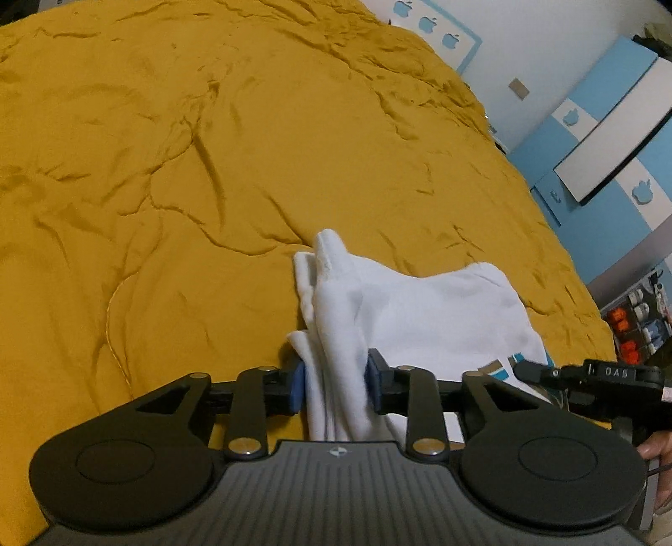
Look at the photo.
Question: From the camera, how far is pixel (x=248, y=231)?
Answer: 20.6 centimeters

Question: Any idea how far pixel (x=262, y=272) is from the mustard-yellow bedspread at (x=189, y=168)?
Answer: 10.8 centimeters

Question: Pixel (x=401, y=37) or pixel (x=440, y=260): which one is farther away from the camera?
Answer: pixel (x=401, y=37)

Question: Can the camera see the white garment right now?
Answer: yep

